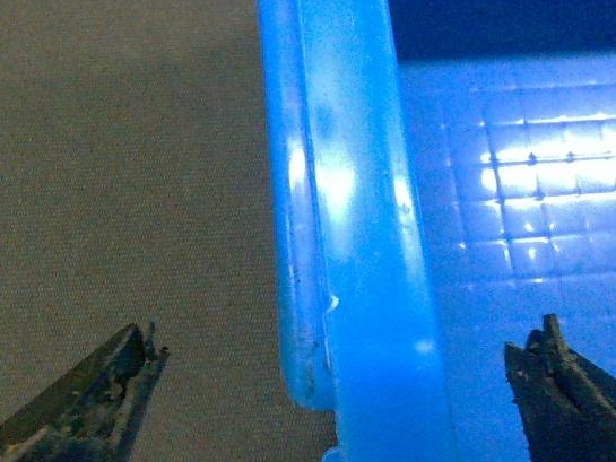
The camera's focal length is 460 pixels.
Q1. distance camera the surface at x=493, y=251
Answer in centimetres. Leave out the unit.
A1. 22.7

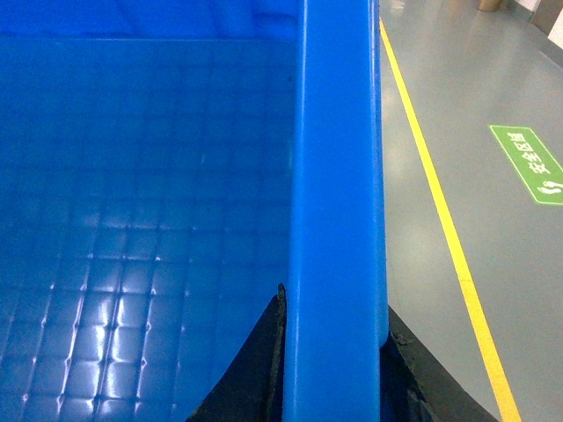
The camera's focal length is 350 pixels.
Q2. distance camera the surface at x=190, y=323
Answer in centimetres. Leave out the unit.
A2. 21.3

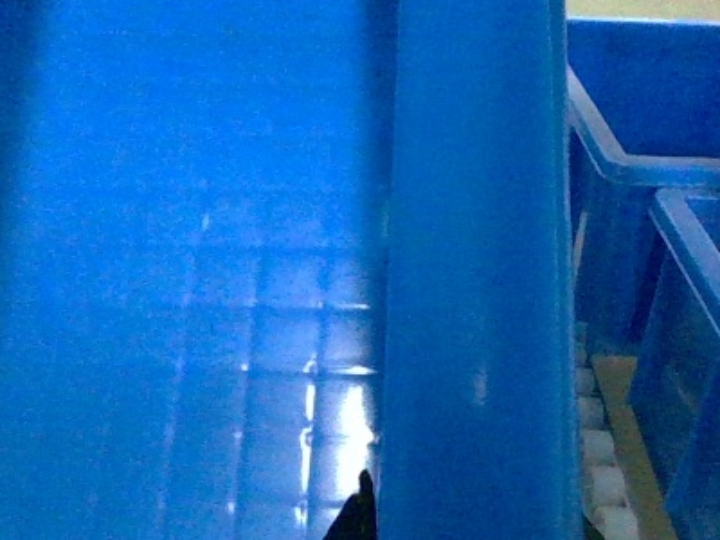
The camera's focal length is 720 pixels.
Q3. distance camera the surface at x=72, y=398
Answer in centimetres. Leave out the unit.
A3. 22.8

